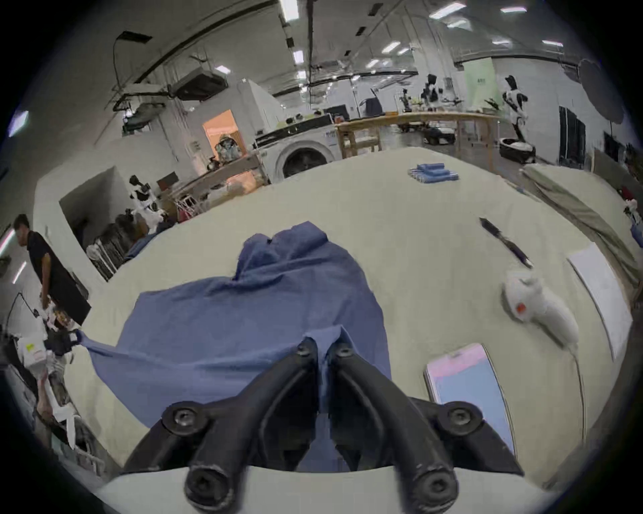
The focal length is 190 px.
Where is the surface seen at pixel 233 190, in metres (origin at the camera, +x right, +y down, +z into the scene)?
(-0.961, -0.732, 1.861)

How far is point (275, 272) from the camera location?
316 millimetres

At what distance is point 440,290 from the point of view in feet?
0.72

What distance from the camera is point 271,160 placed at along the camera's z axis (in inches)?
51.21

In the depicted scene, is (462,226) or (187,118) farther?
(187,118)

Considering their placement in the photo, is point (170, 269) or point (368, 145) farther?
point (368, 145)

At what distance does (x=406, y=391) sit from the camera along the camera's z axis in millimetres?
146

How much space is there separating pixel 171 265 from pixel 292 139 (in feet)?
3.80

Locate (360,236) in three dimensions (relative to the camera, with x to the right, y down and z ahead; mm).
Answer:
(74, -40, 359)

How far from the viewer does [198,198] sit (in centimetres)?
167.0

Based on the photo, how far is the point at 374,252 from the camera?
1.029 feet

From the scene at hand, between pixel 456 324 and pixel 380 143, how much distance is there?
2627mm

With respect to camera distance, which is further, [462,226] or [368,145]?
[368,145]

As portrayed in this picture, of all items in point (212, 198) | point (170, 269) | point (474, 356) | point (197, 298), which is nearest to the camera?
point (474, 356)

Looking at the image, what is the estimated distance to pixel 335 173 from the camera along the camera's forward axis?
741 mm

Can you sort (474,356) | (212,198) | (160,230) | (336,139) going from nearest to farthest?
(474,356), (336,139), (212,198), (160,230)

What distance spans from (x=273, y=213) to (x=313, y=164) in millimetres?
999

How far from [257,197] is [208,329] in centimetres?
67.3

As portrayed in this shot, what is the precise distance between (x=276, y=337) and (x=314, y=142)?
1385mm

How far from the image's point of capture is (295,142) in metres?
1.23

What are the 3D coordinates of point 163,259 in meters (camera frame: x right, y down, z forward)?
(-0.650, 0.009, 0.609)

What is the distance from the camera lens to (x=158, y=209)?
2906 mm

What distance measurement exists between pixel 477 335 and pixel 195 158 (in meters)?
7.00
